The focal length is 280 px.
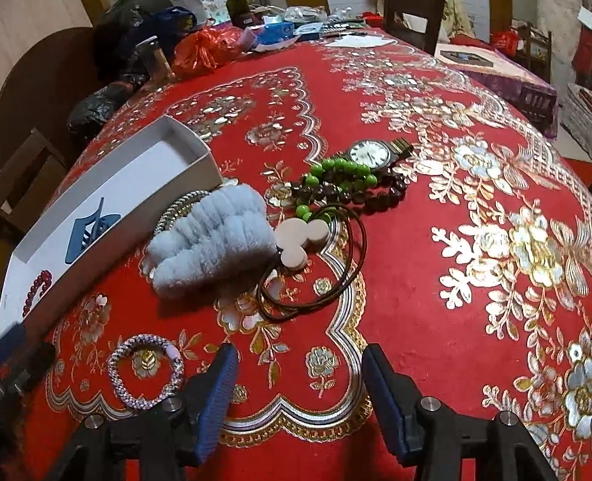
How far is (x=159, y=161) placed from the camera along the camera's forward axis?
0.320 metres

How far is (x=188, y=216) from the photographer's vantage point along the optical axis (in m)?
0.169

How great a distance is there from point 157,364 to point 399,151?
0.799 feet

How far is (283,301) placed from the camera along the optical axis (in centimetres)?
16.0

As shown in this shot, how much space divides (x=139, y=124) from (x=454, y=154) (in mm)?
574

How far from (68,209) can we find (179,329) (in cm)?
33.5

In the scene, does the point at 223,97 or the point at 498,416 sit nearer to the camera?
the point at 498,416

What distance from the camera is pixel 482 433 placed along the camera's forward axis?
55 millimetres

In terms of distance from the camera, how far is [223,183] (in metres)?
0.250

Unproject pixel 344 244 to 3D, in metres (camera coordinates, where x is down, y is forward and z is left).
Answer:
(0.002, 0.176, -0.031)

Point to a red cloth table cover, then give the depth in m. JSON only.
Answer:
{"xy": [428, 303], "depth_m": 0.140}

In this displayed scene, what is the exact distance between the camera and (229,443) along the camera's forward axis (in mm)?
112

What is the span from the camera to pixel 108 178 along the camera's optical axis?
0.342 meters

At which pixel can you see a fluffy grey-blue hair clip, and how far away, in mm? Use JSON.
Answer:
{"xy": [208, 249], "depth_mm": 158}

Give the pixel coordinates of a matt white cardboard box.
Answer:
[185,141]

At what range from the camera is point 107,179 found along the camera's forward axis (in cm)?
34.2

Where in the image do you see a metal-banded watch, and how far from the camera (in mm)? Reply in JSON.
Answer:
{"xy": [372, 153], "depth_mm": 213}

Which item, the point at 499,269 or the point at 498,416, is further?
the point at 499,269

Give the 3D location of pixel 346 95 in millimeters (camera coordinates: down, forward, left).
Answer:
(-194, 328, -66)
